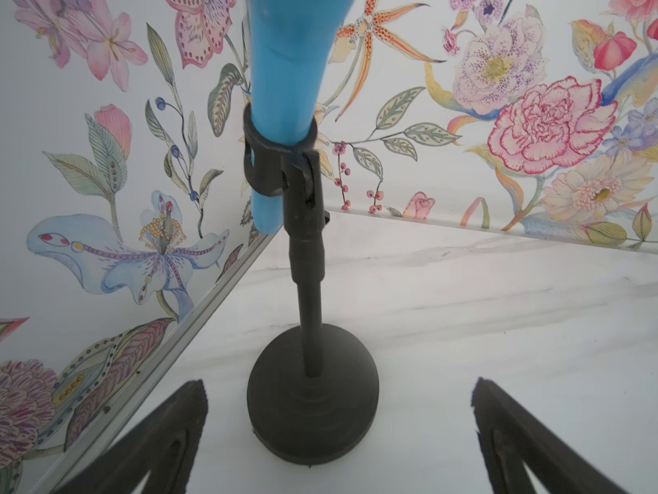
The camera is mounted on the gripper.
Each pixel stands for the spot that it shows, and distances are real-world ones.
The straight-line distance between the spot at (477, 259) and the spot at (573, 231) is 22.3 cm.
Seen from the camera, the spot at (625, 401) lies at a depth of 22.5 cm.
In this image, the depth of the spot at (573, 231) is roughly 46.1 cm.
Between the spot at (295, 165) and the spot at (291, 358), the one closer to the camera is the spot at (295, 165).
